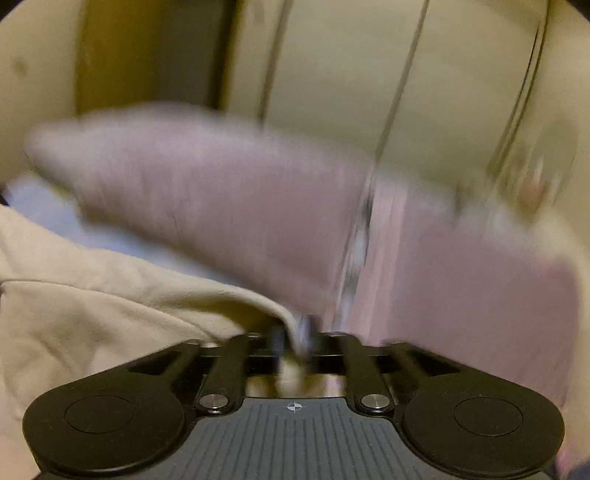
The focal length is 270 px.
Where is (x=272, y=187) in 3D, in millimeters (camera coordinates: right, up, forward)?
(-47, 154, 593)

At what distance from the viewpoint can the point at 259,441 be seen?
4.7 centimetres

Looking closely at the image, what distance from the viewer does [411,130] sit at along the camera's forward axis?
1.661 meters

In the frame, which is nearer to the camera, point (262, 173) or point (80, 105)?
point (262, 173)

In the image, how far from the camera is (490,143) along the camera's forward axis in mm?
1480

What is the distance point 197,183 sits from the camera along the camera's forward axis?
0.579 m

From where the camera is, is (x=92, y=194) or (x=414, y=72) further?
(x=414, y=72)

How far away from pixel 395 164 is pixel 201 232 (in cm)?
169.1

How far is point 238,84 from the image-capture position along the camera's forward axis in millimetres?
1789

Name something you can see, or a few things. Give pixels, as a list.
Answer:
- cream garment (110, 314)

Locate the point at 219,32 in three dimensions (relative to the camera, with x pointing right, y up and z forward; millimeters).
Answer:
(-661, 1990, 1771)

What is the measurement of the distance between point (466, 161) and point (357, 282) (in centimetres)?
171.6

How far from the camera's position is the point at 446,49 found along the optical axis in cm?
124.5

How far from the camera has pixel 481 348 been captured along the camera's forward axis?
1.541 feet

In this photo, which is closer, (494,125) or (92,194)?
(92,194)

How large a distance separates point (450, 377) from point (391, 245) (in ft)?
1.706

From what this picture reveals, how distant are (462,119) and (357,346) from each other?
6.775ft

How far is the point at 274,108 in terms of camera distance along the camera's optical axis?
1850 mm
